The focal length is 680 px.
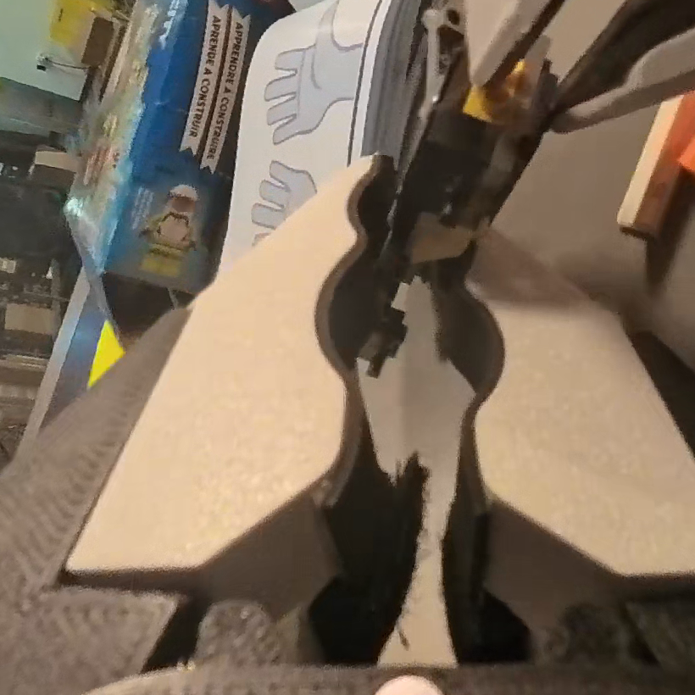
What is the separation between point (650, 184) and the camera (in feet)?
0.361

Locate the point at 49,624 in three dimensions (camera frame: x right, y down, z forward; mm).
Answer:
(-25, 23, 67)

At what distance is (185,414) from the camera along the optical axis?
8.5 cm

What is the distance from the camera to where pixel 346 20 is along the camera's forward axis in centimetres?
20.2

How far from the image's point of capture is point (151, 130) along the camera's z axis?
0.292 meters

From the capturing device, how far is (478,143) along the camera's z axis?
0.099 meters

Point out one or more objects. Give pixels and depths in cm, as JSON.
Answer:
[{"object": "blue box", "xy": [169, 113], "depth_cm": 29.1}, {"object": "small black brick assembly", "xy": [453, 165], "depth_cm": 10.2}]

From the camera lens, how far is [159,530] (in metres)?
0.073

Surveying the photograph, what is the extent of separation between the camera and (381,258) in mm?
114

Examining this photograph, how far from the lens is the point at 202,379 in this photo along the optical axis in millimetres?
89
